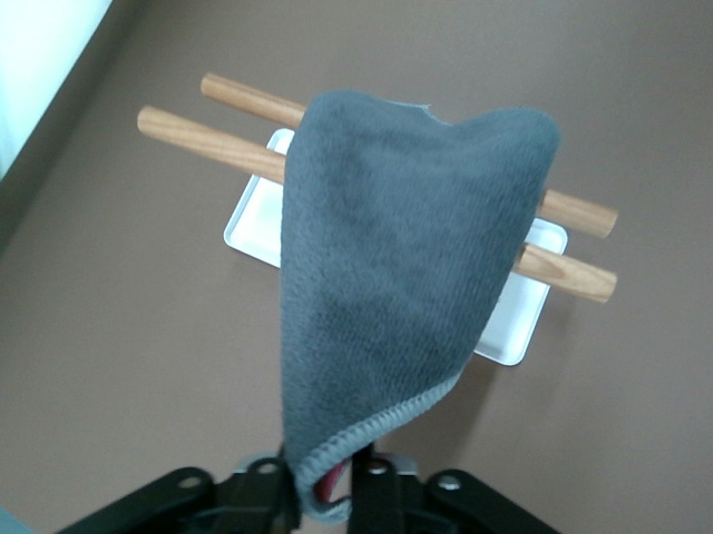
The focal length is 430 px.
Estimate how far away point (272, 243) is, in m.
0.339
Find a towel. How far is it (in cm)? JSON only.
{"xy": [409, 206], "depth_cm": 16.5}
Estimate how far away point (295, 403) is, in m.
0.127
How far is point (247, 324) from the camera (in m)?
0.330
